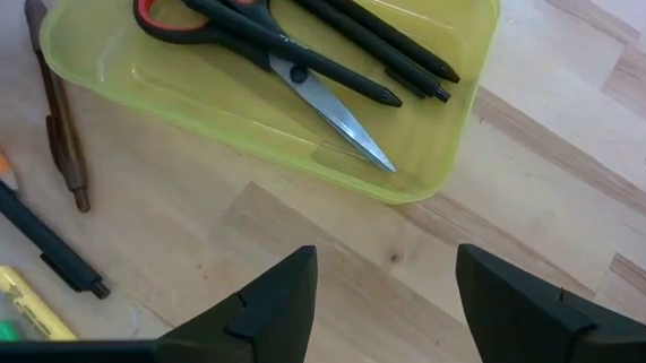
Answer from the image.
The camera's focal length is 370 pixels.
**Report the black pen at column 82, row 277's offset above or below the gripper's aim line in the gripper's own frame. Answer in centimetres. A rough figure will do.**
down by 5

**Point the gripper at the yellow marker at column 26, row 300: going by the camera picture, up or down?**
down

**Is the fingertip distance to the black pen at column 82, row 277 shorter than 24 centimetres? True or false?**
True

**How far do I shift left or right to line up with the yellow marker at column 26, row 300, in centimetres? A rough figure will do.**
left by 19

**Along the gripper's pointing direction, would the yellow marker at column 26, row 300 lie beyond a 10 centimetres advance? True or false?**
False

